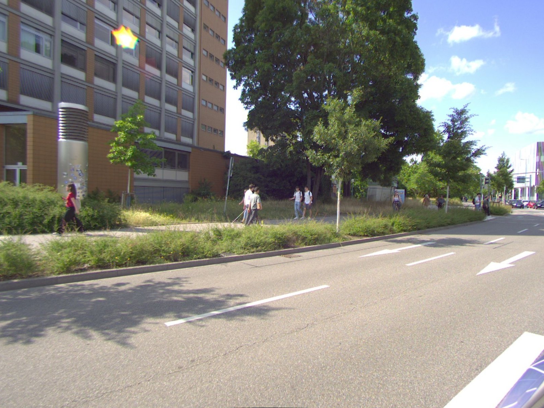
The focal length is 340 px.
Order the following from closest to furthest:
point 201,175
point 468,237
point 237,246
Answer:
point 237,246 → point 468,237 → point 201,175

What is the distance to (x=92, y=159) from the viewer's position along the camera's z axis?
20012mm

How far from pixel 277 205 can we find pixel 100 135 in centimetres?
1198

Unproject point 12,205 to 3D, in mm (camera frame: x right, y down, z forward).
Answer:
(-8255, 44, 10681)

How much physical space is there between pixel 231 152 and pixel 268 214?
18.1m

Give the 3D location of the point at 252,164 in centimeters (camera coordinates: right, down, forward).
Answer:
(-190, -375, 3284)

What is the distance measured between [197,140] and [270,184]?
1935cm

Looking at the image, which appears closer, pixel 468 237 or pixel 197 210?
pixel 468 237

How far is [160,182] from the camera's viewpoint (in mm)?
25197

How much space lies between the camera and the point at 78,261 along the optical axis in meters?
6.59

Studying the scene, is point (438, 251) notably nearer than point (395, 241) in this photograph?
Yes

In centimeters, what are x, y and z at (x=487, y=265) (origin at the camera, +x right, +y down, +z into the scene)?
(497, 136, 785)

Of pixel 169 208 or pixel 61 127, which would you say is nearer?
pixel 61 127

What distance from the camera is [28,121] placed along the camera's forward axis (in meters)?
17.0

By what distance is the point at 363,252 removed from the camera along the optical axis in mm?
9646

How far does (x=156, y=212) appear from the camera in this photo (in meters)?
15.8

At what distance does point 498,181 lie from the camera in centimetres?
3385

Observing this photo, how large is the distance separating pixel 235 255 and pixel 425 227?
11.3m

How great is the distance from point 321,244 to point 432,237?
18.2ft

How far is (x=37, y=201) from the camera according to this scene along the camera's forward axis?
11024 mm

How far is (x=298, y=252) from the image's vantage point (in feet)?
31.4

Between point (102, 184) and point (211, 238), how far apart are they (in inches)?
558

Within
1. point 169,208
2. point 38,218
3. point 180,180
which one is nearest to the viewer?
point 38,218
